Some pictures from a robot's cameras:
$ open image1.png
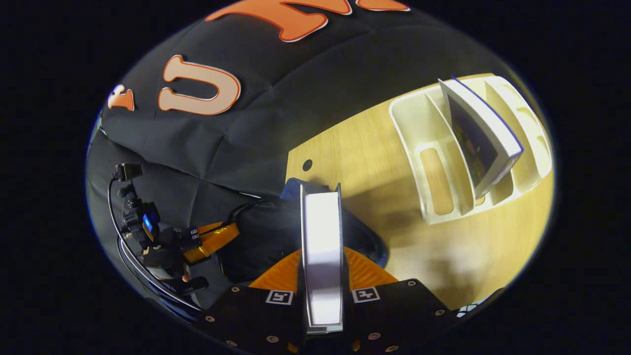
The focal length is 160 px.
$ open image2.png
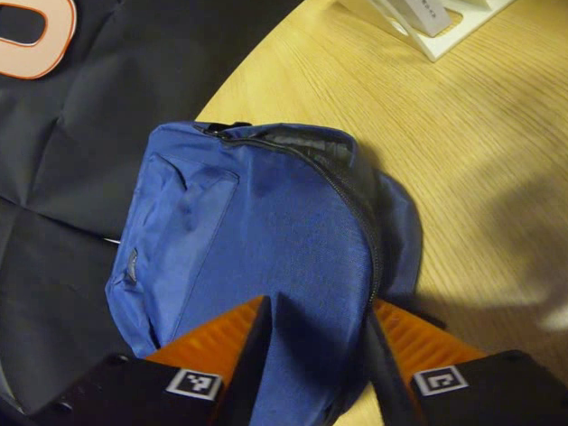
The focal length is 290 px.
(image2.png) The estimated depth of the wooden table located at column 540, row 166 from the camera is 13.4 cm.
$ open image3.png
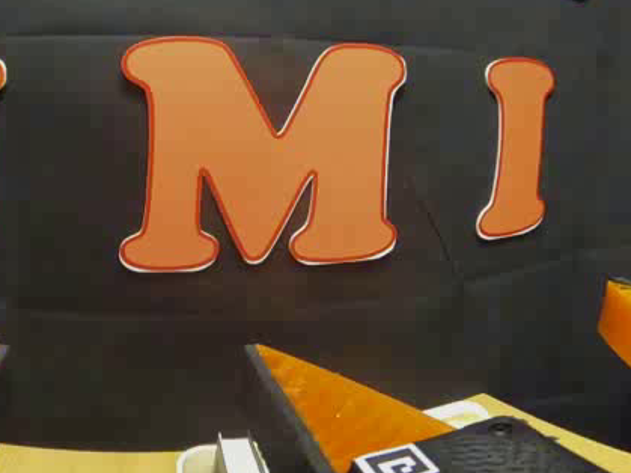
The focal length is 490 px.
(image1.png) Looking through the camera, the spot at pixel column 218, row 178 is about 70.6 cm away.
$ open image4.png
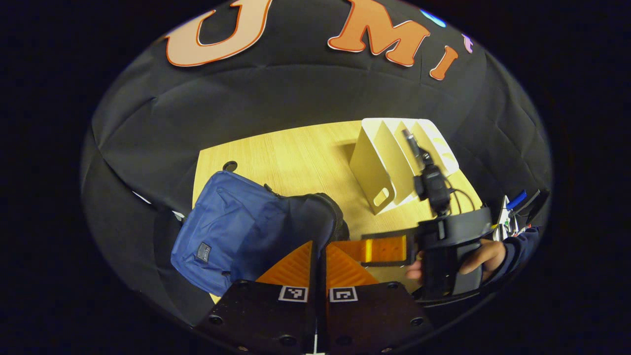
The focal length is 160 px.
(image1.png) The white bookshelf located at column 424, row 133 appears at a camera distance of 30.3 cm.
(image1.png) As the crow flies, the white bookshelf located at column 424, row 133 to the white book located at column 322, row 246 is 36.7 cm.
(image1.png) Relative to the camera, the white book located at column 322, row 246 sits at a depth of 12.8 cm.
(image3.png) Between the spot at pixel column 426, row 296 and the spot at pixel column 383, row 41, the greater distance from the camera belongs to the spot at pixel column 426, row 296.
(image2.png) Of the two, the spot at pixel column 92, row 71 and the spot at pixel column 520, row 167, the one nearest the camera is the spot at pixel column 520, row 167.
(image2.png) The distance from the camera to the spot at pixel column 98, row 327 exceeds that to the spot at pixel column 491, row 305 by 41.9 cm.
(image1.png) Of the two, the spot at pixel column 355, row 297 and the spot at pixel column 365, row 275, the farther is the spot at pixel column 365, row 275.
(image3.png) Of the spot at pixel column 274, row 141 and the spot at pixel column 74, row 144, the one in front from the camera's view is the spot at pixel column 74, row 144.
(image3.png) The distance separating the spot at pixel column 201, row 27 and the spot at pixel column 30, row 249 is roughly 38.8 cm.
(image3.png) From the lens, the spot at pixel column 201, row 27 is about 52.3 cm away.
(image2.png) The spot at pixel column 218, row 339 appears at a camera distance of 10.8 cm.
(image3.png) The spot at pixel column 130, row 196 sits 55.2 cm from the camera.
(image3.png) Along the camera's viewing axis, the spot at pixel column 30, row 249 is 53.0 cm out.
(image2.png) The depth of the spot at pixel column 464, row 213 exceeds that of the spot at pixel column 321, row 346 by 4.0 cm.
